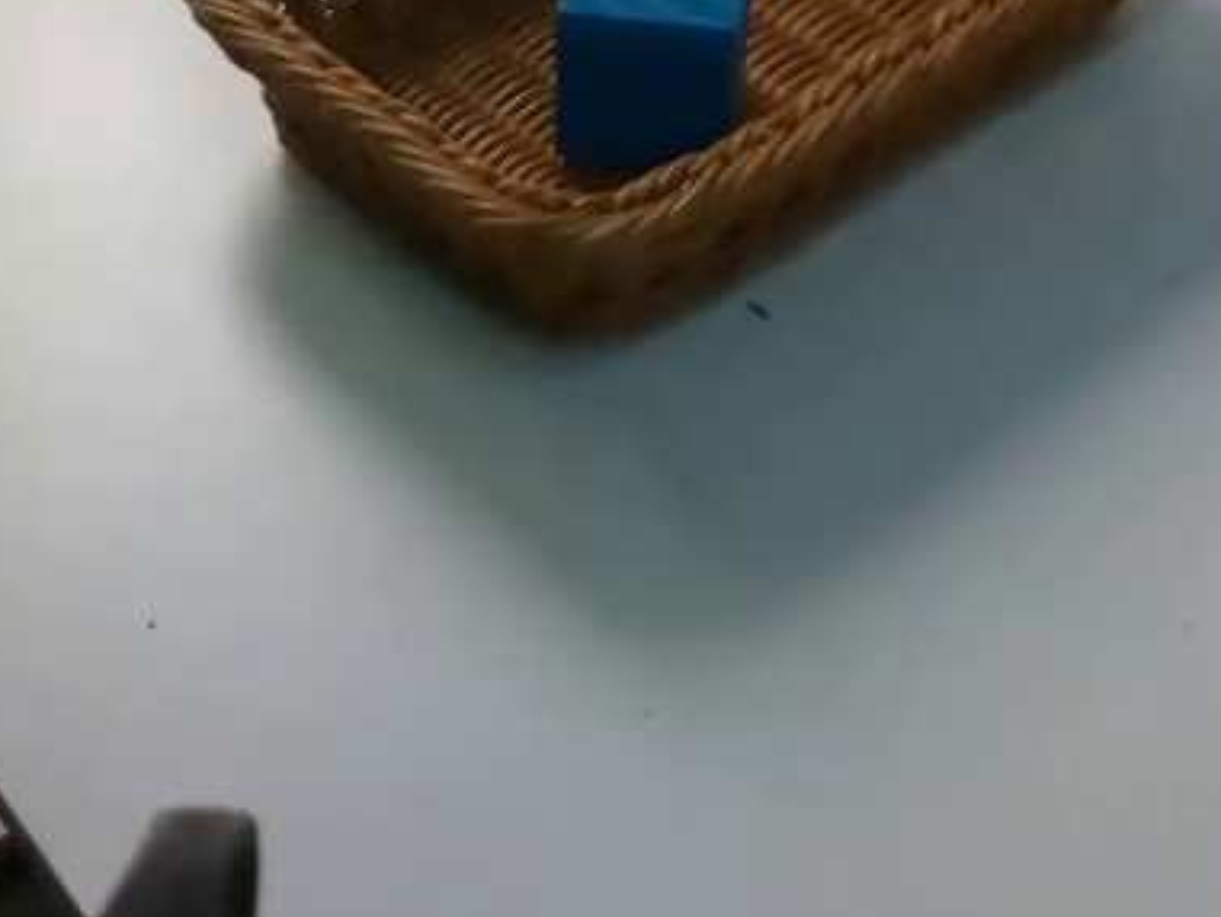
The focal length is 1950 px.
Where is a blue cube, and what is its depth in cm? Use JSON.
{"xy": [652, 40], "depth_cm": 53.3}
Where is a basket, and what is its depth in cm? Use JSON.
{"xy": [373, 120], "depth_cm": 50.1}
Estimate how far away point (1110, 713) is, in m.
0.450
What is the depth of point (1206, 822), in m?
0.431
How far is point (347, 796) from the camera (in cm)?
44.4
